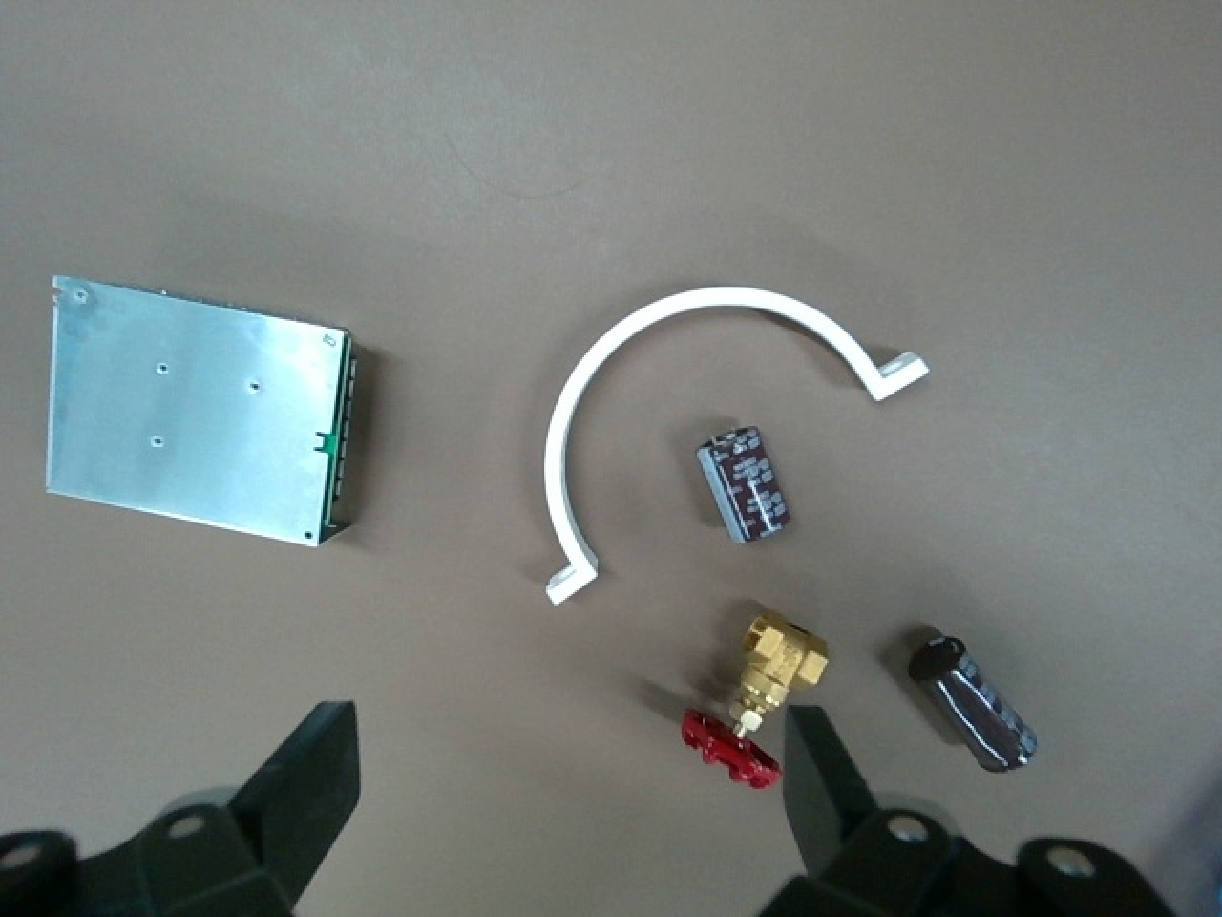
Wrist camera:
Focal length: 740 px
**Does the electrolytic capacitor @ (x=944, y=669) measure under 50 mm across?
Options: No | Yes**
Yes

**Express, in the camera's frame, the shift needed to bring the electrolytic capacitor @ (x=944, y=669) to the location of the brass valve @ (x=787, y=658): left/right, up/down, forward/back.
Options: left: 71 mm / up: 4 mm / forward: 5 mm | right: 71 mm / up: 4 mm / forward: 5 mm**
left: 71 mm / up: 4 mm / forward: 5 mm

